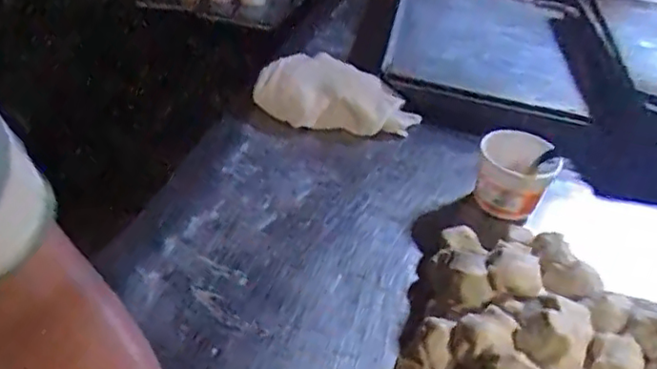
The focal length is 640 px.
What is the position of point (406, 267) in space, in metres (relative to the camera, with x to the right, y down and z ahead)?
(0.085, 0.090, 0.690)

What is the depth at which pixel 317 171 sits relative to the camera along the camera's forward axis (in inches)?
32.11

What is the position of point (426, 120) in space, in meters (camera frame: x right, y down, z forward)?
(0.136, -0.089, 0.886)

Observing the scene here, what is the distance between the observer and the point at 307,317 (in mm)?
606

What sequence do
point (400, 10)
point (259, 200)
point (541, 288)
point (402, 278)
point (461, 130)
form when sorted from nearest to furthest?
point (541, 288), point (402, 278), point (259, 200), point (461, 130), point (400, 10)

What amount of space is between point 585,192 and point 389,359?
397 millimetres

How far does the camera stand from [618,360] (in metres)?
0.52

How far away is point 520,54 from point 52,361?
1.05 meters

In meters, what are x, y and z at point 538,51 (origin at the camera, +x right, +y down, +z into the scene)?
(0.375, -0.239, 1.149)

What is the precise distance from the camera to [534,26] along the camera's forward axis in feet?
3.69

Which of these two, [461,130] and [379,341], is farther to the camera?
[461,130]

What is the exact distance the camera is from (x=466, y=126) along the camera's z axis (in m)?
0.84

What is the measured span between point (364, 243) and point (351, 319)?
10.9cm

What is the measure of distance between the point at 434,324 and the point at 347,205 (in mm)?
235

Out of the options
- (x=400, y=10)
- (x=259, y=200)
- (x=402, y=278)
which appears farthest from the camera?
(x=400, y=10)

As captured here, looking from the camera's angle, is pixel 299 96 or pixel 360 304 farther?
pixel 299 96

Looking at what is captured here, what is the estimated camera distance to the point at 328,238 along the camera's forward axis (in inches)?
28.26

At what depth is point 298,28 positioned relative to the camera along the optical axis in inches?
51.40

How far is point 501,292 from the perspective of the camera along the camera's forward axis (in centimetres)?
58.7

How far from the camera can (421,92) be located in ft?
2.99

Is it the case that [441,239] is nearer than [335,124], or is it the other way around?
[441,239]

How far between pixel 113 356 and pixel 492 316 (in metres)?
0.32

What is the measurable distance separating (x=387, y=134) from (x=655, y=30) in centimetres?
56.7
